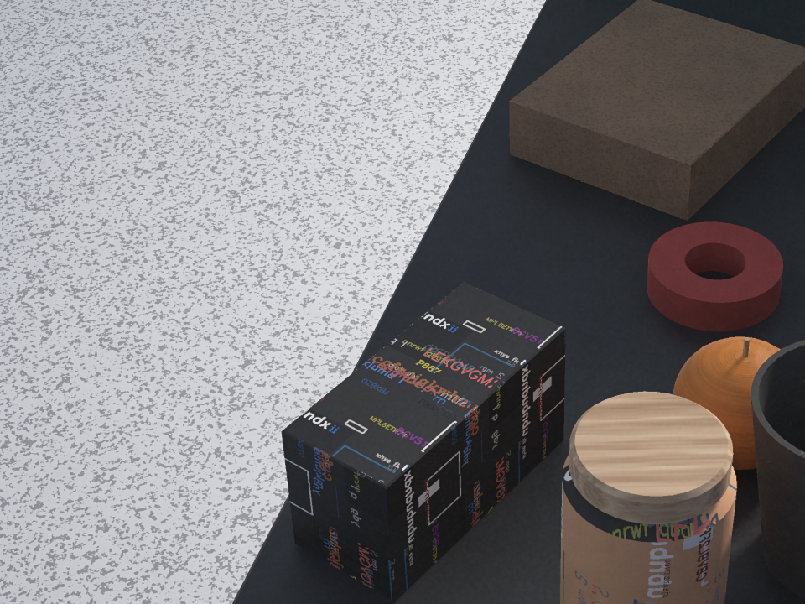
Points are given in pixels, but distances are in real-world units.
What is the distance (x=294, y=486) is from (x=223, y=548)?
969 millimetres

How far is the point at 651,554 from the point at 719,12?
0.580m

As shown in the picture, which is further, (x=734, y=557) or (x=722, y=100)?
(x=722, y=100)

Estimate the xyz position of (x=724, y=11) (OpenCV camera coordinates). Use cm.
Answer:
(21.4, -19.3, 115.3)

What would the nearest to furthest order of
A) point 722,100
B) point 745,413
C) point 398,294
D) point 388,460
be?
point 388,460, point 745,413, point 398,294, point 722,100

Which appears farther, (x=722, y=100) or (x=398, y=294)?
(x=722, y=100)

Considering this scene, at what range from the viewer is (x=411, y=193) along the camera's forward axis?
2.171 metres

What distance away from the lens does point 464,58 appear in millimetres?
2421

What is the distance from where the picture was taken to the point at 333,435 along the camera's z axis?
74.3cm

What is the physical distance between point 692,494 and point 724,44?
1.514 ft

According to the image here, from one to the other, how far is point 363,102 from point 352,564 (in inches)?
63.86

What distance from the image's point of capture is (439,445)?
0.740 metres

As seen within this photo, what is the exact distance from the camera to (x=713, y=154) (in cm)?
96.7

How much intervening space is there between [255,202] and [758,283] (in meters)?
1.334

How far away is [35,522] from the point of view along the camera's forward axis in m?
1.751

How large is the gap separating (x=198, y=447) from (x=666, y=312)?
99.7 centimetres

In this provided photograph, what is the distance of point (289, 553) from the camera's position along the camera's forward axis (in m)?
0.788

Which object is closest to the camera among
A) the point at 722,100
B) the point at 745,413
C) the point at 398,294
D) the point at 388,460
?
the point at 388,460

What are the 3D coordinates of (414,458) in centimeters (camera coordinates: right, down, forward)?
(0.5, 6.6, 73.0)

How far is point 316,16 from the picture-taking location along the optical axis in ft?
8.312

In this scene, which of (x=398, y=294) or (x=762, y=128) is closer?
(x=398, y=294)

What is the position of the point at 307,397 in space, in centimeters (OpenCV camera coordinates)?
(-10.3, 10.3, 188.1)

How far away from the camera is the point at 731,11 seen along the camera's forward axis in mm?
1152
